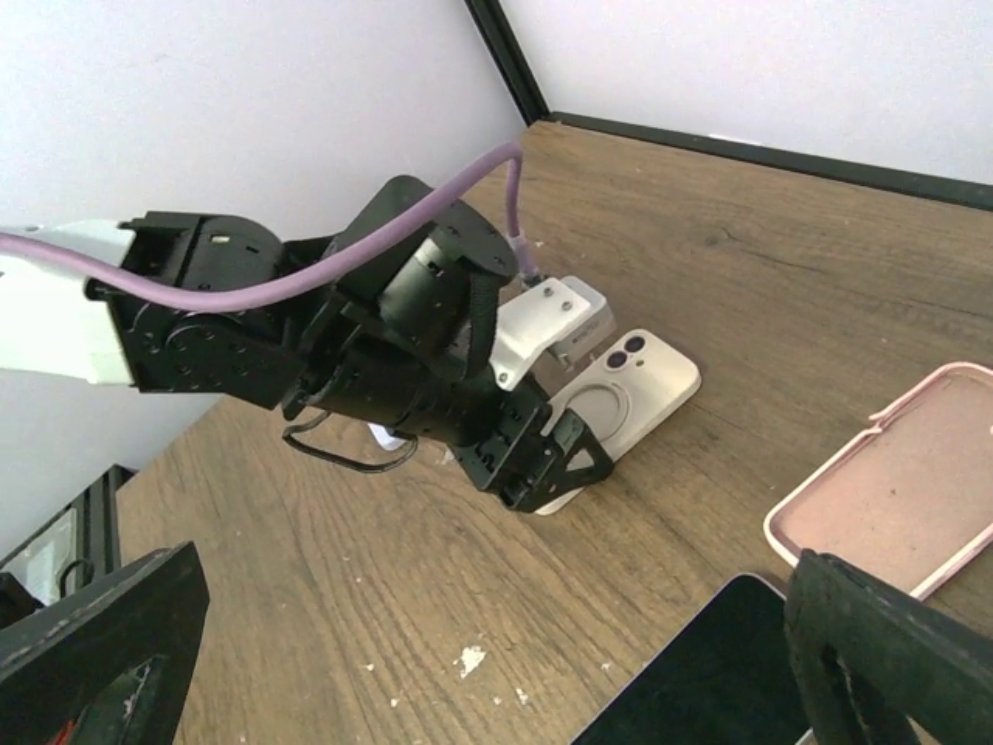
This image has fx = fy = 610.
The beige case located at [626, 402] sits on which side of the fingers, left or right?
right
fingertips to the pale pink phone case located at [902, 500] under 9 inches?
no
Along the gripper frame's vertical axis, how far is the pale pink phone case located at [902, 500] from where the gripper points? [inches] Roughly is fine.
5 inches down
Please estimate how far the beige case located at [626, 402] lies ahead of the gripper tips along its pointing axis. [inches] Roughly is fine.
12 inches
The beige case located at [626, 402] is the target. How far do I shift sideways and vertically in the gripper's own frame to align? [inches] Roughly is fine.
3 inches right, 5 inches down
